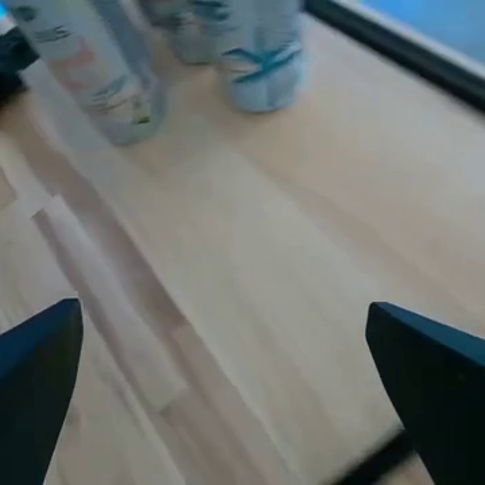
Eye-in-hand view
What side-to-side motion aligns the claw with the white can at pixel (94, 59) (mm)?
left: 67
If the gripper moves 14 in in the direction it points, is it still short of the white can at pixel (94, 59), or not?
No
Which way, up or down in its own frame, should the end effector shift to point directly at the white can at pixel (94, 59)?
up
